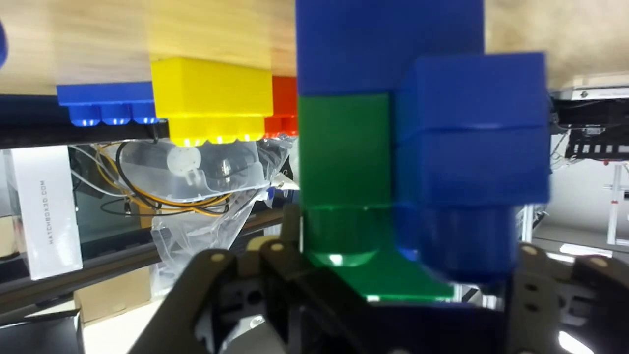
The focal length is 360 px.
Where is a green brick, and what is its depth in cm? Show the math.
Position in the image: (344, 121)
Edge pixels: (343, 96), (346, 206)
Size in the image = √((346 − 343)² + (206 − 96)²) = 110 px
Physical size ≈ 4.0 cm
Distance from the camera = focal length × physical size ÷ size in the image = 360 × 4.0 ÷ 110 = 13.1 cm
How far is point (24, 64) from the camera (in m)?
0.247
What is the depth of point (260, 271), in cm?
11.6
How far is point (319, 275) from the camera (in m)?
0.098
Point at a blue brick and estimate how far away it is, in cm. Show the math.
Position in the image: (363, 37)
Edge pixels: (297, 47), (483, 47)
Size in the image = 483 − 297 = 186 px
Physical size ≈ 6.6 cm
Distance from the camera = focal length × physical size ÷ size in the image = 360 × 6.6 ÷ 186 = 12.8 cm
